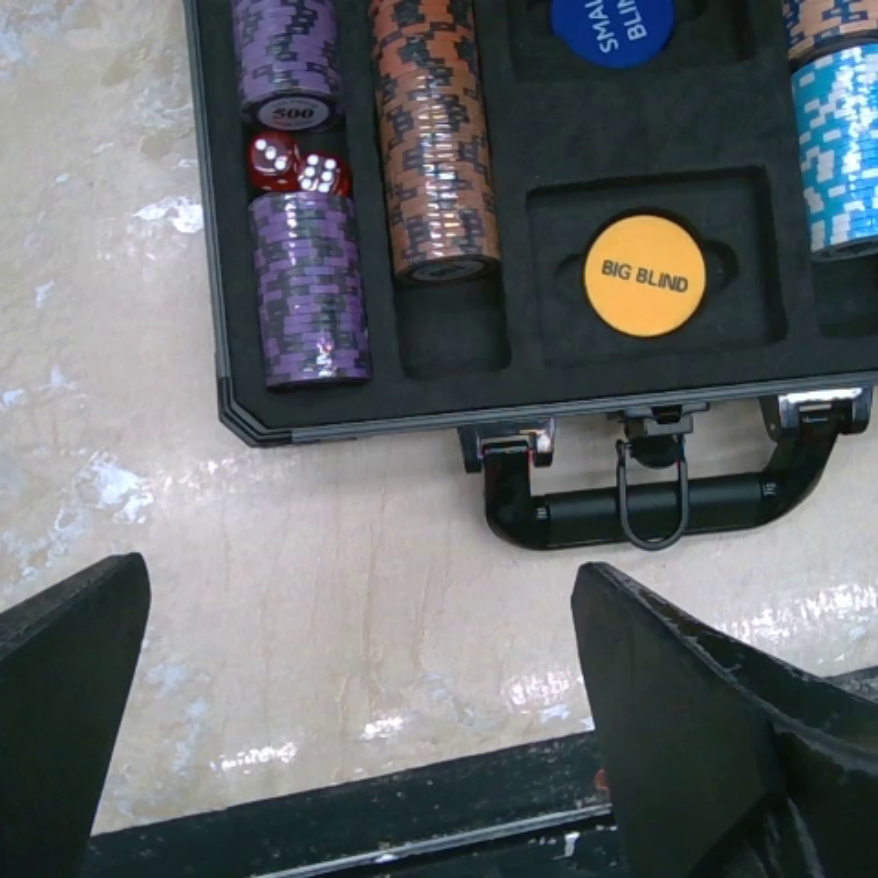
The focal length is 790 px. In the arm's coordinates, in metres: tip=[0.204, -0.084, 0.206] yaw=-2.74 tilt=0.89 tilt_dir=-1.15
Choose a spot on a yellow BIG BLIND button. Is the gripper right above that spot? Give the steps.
Yellow BIG BLIND button: pixel (642, 275)
Where the gripper would land: (386, 520)
Error right in the picture ≈ 0.102 m
Error up in the picture ≈ 0.099 m
Picture right, in the arm's axes = (cos(yaw), sin(yaw)) = (cos(-2.74), sin(-2.74)) = (-0.920, -0.391)
Picture up, in the arm's axes = (-sin(yaw), cos(yaw)) = (0.391, -0.920)
Move = error right × picture right + error up × picture up = 0.102 × (-0.920, -0.391) + 0.099 × (0.391, -0.920) = (-0.055, -0.131) m
Target = tip + move = (0.204, -0.084) + (-0.055, -0.131) = (0.149, -0.215) m
Distance to move = √((-0.055)² + (-0.131)²) = 0.142 m
Lined up (within 0.02 m)? 0.142 ≥ 0.02, so no
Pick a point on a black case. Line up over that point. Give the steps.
Black case: pixel (659, 138)
Where the gripper would land: (386, 520)
Error right in the picture ≈ 0.102 m
Error up in the picture ≈ 0.147 m
Picture right, in the arm's axes = (cos(yaw), sin(yaw)) = (cos(-2.74), sin(-2.74)) = (-0.920, -0.391)
Picture up, in the arm's axes = (-sin(yaw), cos(yaw)) = (0.391, -0.920)
Move = error right × picture right + error up × picture up = 0.102 × (-0.920, -0.391) + 0.147 × (0.391, -0.920) = (-0.036, -0.175) m
Target = tip + move = (0.204, -0.084) + (-0.036, -0.175) = (0.168, -0.259) m
Distance to move = √((-0.036)² + (-0.175)²) = 0.179 m
Lined up before the move (within 0.02 m)? 0.179 ≥ 0.02, so no
